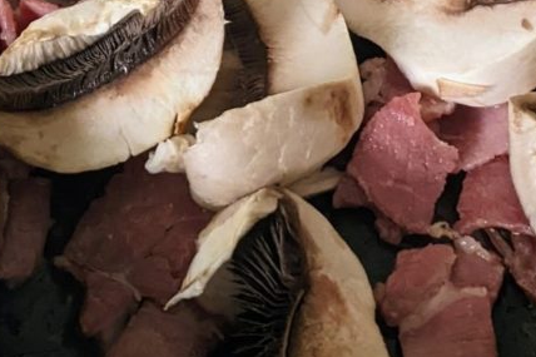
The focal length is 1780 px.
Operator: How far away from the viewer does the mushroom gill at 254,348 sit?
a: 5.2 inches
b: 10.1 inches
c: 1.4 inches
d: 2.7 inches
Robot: b
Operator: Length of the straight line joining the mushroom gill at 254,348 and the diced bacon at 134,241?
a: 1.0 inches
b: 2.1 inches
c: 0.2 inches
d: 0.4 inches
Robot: a
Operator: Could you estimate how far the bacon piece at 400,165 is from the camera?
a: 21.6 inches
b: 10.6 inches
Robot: b
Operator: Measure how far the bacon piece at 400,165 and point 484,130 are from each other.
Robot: 0.6 inches
